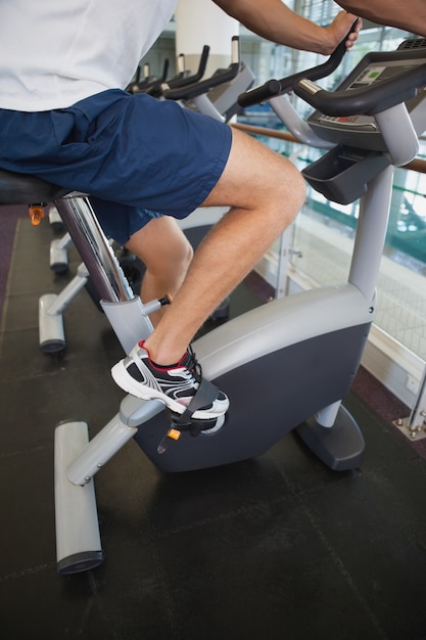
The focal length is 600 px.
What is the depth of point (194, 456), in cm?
169.3
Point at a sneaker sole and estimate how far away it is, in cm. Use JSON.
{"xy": [157, 395], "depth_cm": 140.5}
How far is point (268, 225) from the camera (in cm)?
134.4
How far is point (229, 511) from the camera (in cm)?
167.5
